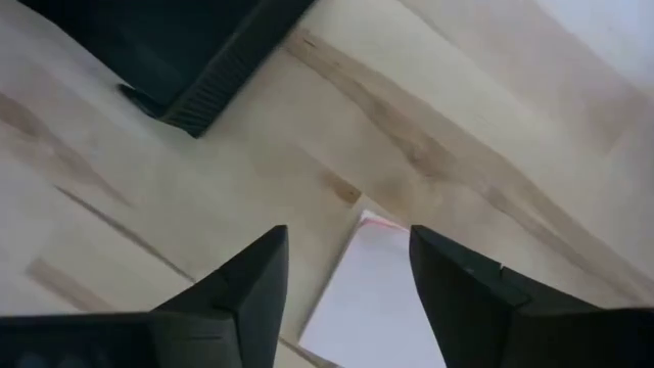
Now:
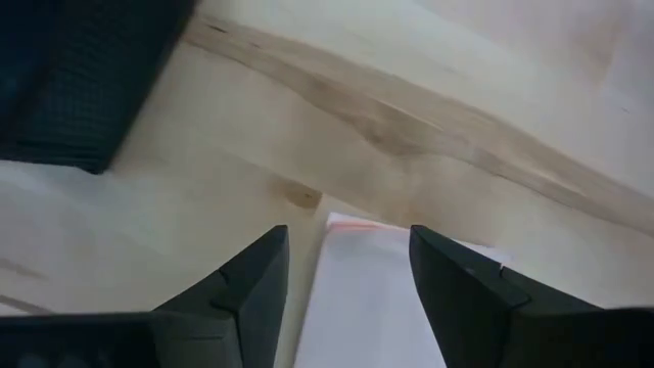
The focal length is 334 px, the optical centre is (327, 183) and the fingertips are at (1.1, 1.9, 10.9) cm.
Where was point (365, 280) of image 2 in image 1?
[380, 270]
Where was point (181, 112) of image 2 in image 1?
[267, 104]
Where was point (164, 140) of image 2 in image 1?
[249, 123]
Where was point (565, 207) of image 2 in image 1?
[550, 249]
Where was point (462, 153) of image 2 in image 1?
[478, 187]
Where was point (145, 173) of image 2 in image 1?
[229, 145]
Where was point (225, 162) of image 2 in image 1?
[292, 151]
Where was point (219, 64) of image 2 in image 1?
[304, 72]
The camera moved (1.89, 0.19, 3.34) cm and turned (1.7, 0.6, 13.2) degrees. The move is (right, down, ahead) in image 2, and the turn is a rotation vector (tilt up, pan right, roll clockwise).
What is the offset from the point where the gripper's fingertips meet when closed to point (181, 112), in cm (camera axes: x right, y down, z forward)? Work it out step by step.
Match in image 1: (267, 104)
Lens distortion: small
Corrected for the turn = (267, 104) rotated by (-1.7, -0.6, -13.2) degrees = (249, 130)
Shift in x = 249 - 181 = 68 px
Pixels from centre = 249 - 327 = -78 px
Depth = (focal length * move right - pixels from centre * move ahead) / shift = (334 * 1.89 - (-78) * 3.34) / 68 = (631.26 - (-260.52)) / 68 = 891.78 / 68 = 13.1 cm
Right of the camera = (x - centre x) * depth / focal length = (181 - 327) * 13.1 / 334 = -5.7 cm
Down from the camera = (y - centre y) * depth / focal length = (112 - 183) * 13.1 / 334 = -2.8 cm
Offset = (right, down, depth) - fingertips = (-5.7, -2.8, 13.1) - (1.1, 1.9, 10.9) = (-6.8, -4.7, 2.2) cm
Would closing now pinch that exact spot? no
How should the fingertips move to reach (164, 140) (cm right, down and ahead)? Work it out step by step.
Match in image 1: (249, 123)
Lens distortion: small
Corrected for the turn = (249, 123) rotated by (-1.7, -0.6, -13.2) degrees = (235, 153)
Shift in x = 235 - 164 = 71 px
Pixels from centre = 235 - 327 = -92 px
Depth = (focal length * move right - pixels from centre * move ahead) / shift = (334 * 1.89 - (-92) * 3.34) / 71 = (631.26 - (-307.28)) / 71 = 938.54 / 71 = 13.2 cm
Right of the camera = (x - centre x) * depth / focal length = (164 - 327) * 13.2 / 334 = -6.4 cm
Down from the camera = (y - centre y) * depth / focal length = (140 - 183) * 13.2 / 334 = -1.7 cm
Offset = (right, down, depth) - fingertips = (-6.4, -1.7, 13.2) - (1.1, 1.9, 10.9) = (-7.5, -3.6, 2.3) cm
Would closing now pinch that exact spot? no
